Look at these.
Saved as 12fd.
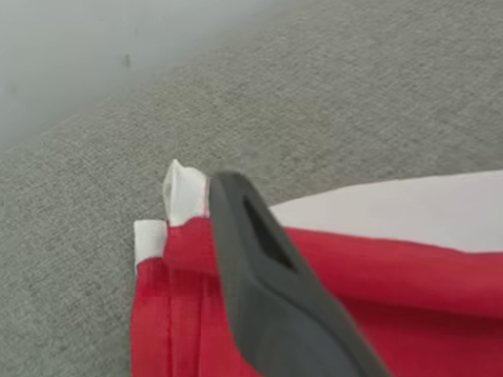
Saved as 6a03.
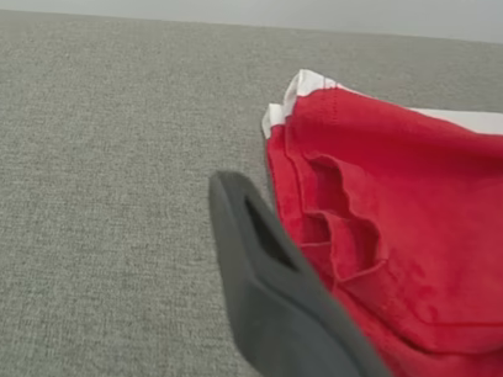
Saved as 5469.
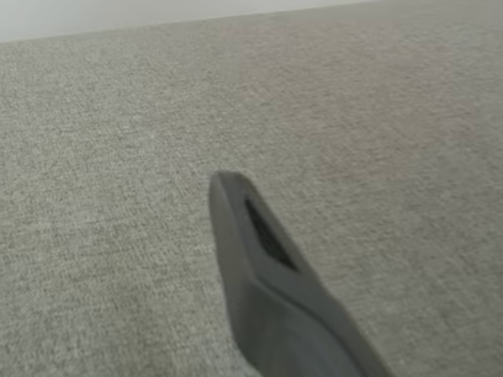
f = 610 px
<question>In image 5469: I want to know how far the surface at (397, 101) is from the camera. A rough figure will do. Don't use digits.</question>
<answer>Ten inches</answer>
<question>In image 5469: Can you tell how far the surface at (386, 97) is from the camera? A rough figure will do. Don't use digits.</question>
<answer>Ten inches</answer>
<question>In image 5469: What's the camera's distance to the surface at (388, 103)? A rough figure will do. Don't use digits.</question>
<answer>Ten inches</answer>
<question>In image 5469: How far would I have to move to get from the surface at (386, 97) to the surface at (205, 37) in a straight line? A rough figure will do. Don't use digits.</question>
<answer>Four inches</answer>
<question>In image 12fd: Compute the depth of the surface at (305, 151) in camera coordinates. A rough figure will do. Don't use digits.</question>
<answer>Nine inches</answer>
